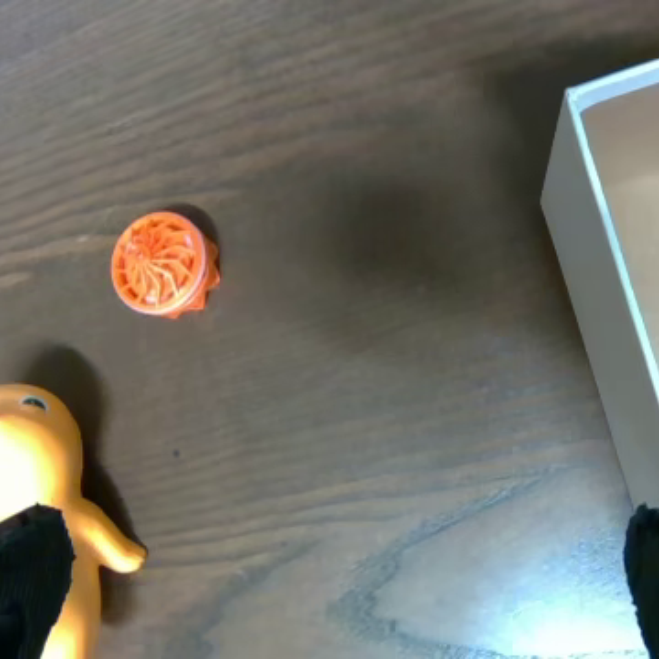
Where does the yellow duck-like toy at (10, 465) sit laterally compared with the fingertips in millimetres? 145 mm to the left
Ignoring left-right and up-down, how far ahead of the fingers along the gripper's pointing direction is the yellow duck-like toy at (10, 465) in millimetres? 136 mm
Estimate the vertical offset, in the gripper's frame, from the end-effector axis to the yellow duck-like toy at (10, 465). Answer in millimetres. 95 mm down
